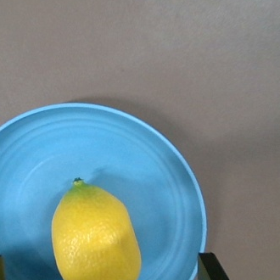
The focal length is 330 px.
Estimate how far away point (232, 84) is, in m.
0.258
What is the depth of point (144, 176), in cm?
26.1
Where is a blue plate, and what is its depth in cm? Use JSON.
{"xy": [12, 189], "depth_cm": 26.9}
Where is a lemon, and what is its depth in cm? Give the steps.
Position in the image: (97, 242)
Edges: (54, 253), (133, 229)
Apparent span = sqrt((133 - 54)^2 + (253 - 229)^2) = 83 px
True span: about 5.8 cm
Distance = focal length * true span / apparent span = 330 * 5.8 / 83 = 23.1 cm
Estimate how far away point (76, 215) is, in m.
0.225
